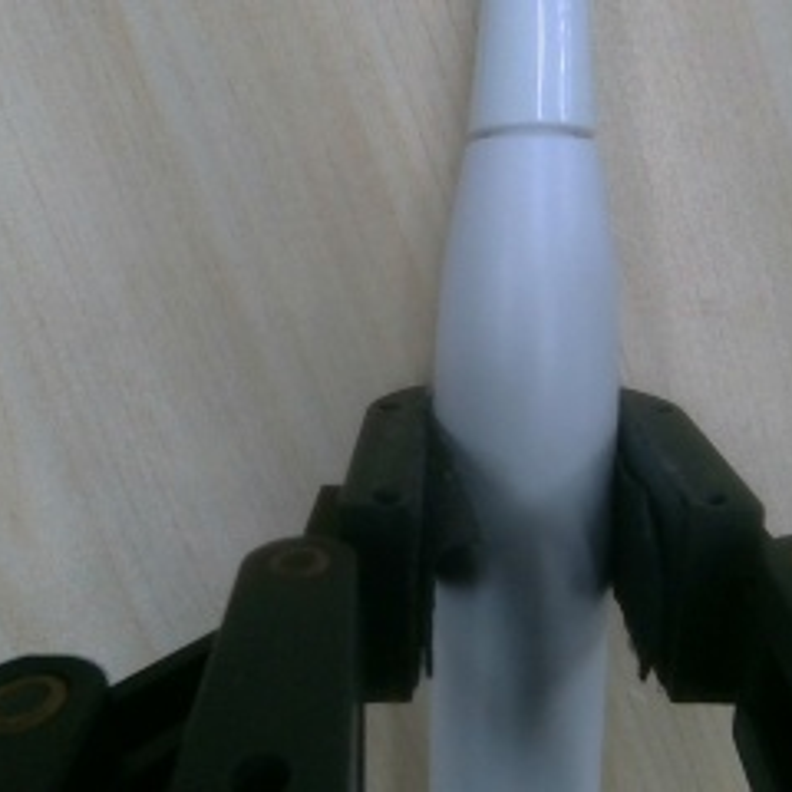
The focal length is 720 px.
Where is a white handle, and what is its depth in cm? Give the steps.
Pixel: (529, 311)
Endpoints: (437, 395), (615, 396)
Size in pixels = √((615 − 437)² + (396 − 395)²) = 178 px
Physical size ≈ 2.1 cm
Distance = focal length × physical size / size in pixels = 720 × 2.1 / 178 = 8.5 cm
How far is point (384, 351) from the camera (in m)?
0.106
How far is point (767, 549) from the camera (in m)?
0.072
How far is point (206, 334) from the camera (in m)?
0.106
